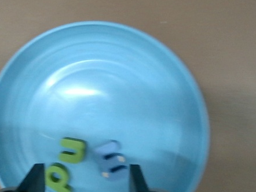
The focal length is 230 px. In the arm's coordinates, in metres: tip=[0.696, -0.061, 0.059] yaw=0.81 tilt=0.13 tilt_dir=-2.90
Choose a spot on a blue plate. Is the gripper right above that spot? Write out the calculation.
Blue plate: at (98, 71)
Where the gripper would land: (96, 161)
Offset right in the picture: about 0.006 m
Offset up in the picture: about 0.085 m
Picture right, in the arm's axes = (cos(yaw), sin(yaw)) = (cos(0.81), sin(0.81)) = (0.689, 0.724)
Picture up, in the arm's axes = (-sin(yaw), cos(yaw)) = (-0.724, 0.689)
Move = offset right * picture right + offset up * picture up = 0.006 * (0.689, 0.724) + 0.085 * (-0.724, 0.689) = (-0.057, 0.063) m
Target = tip + move = (0.696, -0.061) + (-0.057, 0.063) = (0.639, 0.002) m
Distance to move = sqrt((-0.057)^2 + 0.063^2) = 0.085 m
Lined up (within 0.02 m)? 0.085 >= 0.02, so no
